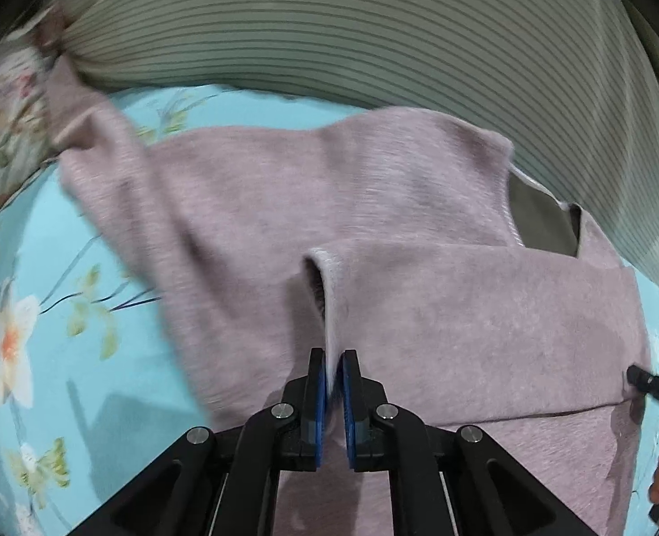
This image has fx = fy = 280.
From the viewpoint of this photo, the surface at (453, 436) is 67 millimetres away.
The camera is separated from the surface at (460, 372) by 132 millimetres.
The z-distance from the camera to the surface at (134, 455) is 95 millimetres.
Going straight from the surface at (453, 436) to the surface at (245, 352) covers 101 millimetres.
